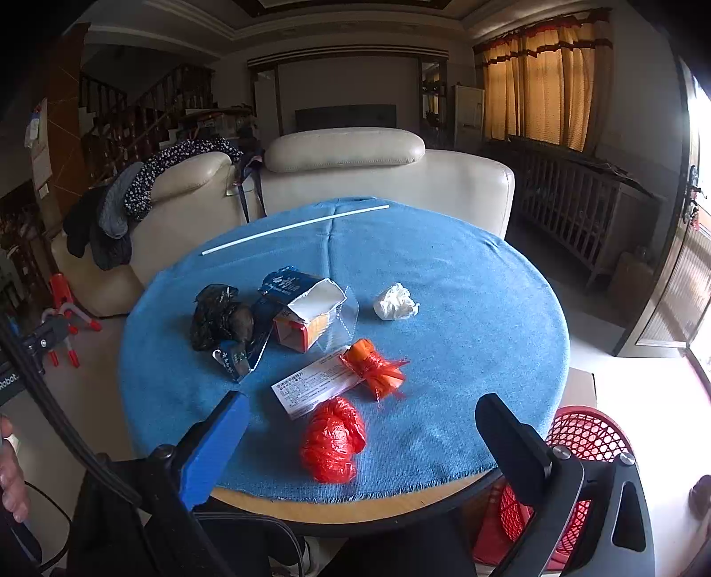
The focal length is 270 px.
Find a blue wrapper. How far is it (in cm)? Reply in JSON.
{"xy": [284, 282], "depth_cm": 33.1}
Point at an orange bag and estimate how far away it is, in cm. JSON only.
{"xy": [373, 365], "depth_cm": 28.5}
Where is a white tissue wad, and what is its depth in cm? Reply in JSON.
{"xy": [395, 303], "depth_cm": 38.0}
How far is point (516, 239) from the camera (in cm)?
209.6
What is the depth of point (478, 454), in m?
0.230
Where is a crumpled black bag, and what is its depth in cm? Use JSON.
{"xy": [218, 315], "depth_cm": 34.0}
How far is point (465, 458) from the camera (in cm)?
22.9
